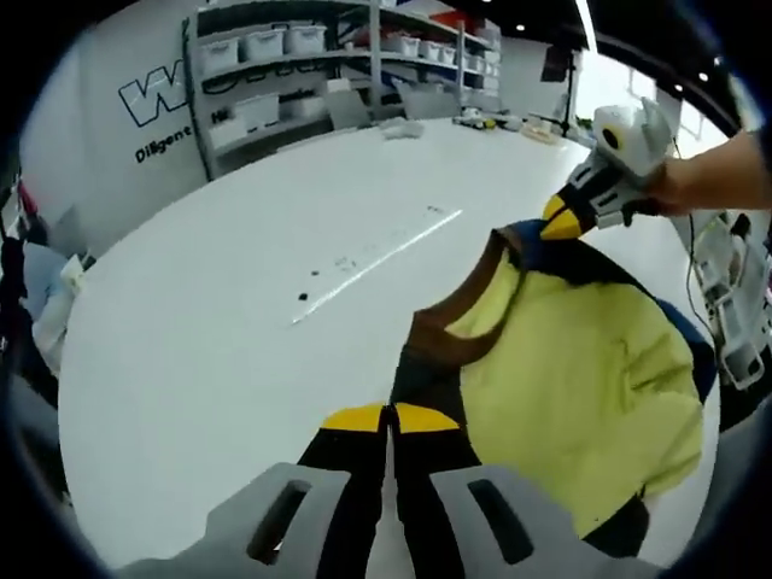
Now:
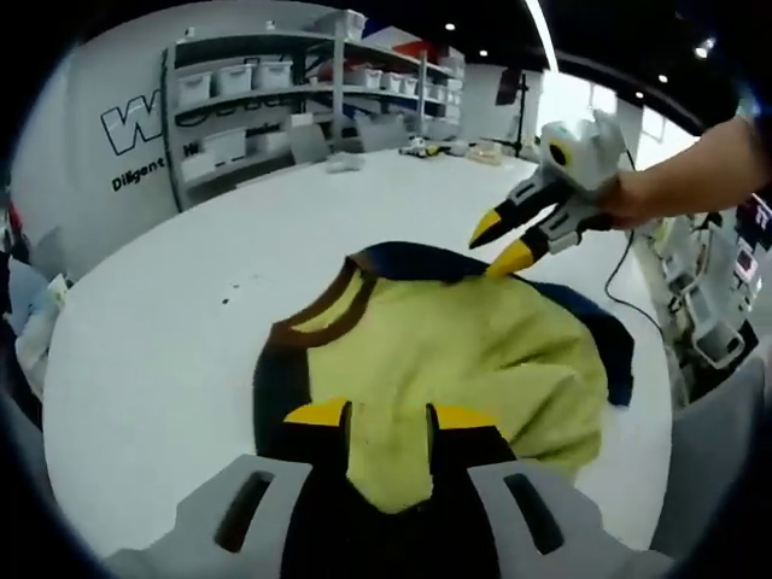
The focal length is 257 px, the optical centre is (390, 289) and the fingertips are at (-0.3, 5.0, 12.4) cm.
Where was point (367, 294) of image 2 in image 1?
[519, 290]
